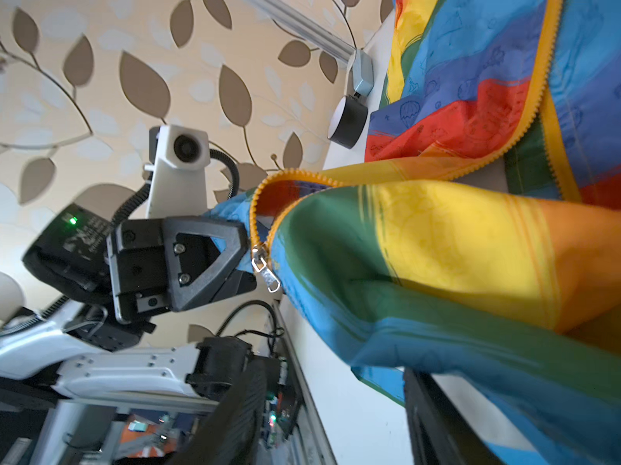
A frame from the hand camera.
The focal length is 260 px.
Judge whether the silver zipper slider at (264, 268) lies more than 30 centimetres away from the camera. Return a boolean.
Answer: False
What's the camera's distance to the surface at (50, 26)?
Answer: ~61.9 centimetres.
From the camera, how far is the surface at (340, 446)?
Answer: ~27.3 centimetres.
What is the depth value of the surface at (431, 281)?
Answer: ~9.8 centimetres.
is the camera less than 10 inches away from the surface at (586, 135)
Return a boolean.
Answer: True
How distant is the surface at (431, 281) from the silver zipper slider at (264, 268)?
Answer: ~9.1 centimetres.
